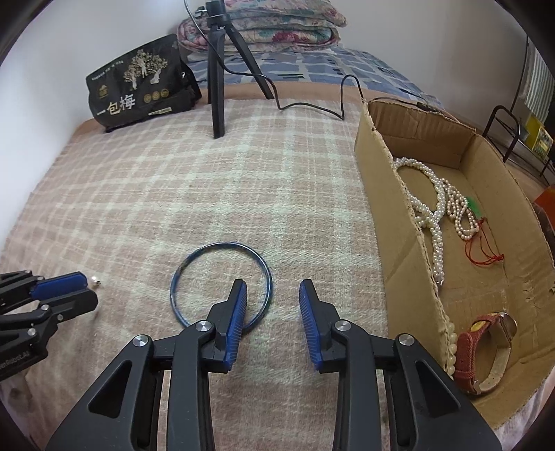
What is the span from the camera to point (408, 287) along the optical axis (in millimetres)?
89

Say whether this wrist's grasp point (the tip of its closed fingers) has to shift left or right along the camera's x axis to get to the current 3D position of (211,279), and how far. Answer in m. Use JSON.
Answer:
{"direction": "left", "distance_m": 0.043}

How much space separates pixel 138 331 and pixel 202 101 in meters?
0.376

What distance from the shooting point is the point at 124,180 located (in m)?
0.210

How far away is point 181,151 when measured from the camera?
0.229 m

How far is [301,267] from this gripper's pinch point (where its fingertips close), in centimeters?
2.4

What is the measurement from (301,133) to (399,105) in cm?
11.9

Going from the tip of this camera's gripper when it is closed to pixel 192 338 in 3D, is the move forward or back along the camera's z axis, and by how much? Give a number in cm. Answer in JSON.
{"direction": "back", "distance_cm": 6.2}

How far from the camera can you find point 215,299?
13.1 cm

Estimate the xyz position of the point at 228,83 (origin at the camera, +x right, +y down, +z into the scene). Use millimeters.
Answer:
(-107, -357, 420)

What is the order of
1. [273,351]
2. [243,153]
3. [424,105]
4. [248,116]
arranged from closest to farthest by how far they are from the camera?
[273,351]
[243,153]
[248,116]
[424,105]

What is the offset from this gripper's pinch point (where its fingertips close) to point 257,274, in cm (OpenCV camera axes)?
(-1.1, -0.7, 1.0)

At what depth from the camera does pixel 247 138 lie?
23.1 centimetres

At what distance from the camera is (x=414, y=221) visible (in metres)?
0.085

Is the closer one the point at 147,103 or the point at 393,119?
the point at 393,119

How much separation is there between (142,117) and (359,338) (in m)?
0.438

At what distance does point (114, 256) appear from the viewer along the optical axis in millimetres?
151

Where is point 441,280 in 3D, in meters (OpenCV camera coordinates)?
(0.121, 0.036, 0.116)

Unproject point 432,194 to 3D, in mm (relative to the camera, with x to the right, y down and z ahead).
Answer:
(155, -35, 164)

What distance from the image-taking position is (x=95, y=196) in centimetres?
20.0

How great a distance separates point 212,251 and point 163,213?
0.217 ft

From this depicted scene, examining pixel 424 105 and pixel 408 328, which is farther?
pixel 424 105

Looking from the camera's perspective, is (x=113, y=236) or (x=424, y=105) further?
(x=424, y=105)

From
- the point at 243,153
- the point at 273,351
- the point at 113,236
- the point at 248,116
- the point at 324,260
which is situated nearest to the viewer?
the point at 273,351

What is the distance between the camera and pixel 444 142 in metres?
0.170

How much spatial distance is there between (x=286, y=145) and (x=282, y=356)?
20.0 cm

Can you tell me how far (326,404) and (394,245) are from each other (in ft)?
0.334
